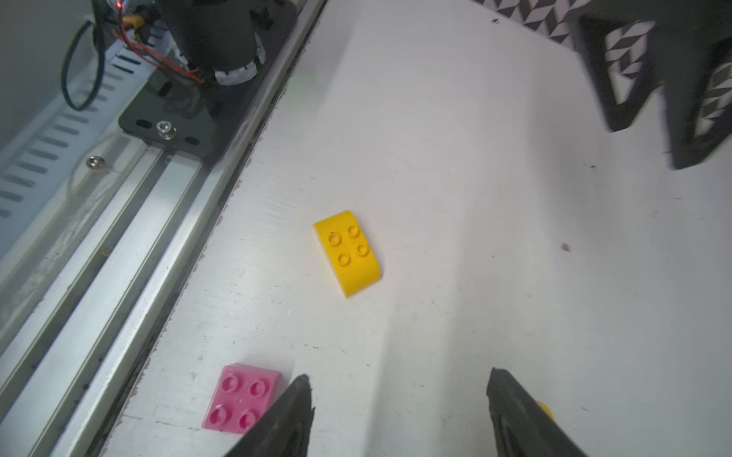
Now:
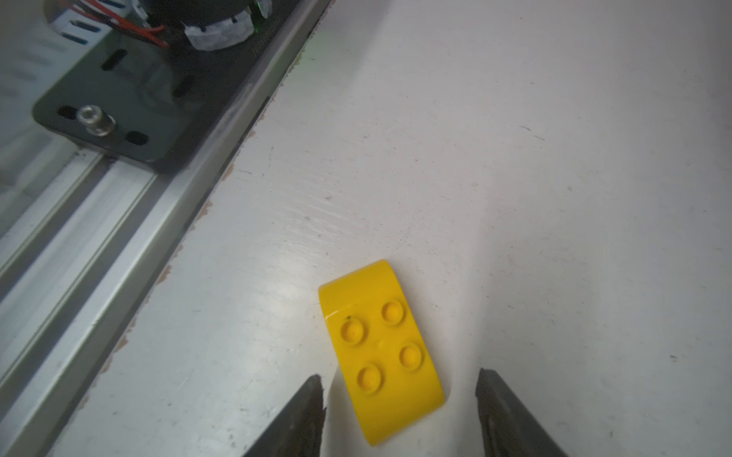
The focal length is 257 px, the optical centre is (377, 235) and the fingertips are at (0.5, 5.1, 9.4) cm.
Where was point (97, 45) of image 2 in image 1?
[150, 78]
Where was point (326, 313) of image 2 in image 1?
[319, 232]
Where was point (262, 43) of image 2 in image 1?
[260, 80]
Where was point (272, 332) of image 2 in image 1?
[286, 250]
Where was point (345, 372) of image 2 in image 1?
[331, 256]
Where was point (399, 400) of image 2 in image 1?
[358, 269]
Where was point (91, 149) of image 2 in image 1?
[156, 146]
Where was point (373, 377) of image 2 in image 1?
[345, 258]
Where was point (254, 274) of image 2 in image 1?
[272, 221]
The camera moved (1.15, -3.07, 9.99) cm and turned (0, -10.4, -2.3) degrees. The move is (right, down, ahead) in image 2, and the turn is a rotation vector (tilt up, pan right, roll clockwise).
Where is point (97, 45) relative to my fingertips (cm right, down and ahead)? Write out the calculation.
Match in image 1: (150, 78)
Lens distortion: small
Corrected for the turn = (150, 78) rotated by (0, 10.4, 2.3) degrees = (228, 90)
Parallax in x = 228 - 97 = 131 px
Pixels from centre = 228 - 377 = -149 px
Depth = (focal length × move right - pixels from centre × move ahead) / parallax = (257 × 1.15 - (-149) × 9.99) / 131 = (295.55 - (-1488.51)) / 131 = 1784.06 / 131 = 13.6 cm
Right of the camera ≈ -14.9 cm
Down from the camera ≈ -9.4 cm
From the fingertips = (right, down, depth) - fingertips = (-14.9, -9.4, 13.6) - (0.5, 5.1, 9.4) = (-15.4, -14.5, 4.2) cm
Between the fingers? no
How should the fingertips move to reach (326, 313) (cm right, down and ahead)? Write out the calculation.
Match in image 1: (319, 232)
Lens distortion: small
Corrected for the turn = (319, 232) rotated by (0, 10.4, 2.3) degrees = (367, 231)
Parallax in y = 231 - 313 = -82 px
Pixels from centre = 231 - 235 = -4 px
Depth = (focal length × move down - pixels from centre × move ahead) / parallax = (257 × (-3.07) - (-4) × 9.99) / (-82) = (-788.99 - (-39.96)) / (-82) = -749.03 / (-82) = 9.1 cm
Right of the camera ≈ -1.8 cm
Down from the camera ≈ 2.6 cm
From the fingertips = (right, down, depth) - fingertips = (-1.8, 2.6, 9.1) - (0.5, 5.1, 9.4) = (-2.3, -2.5, -0.3) cm
Between the fingers? no
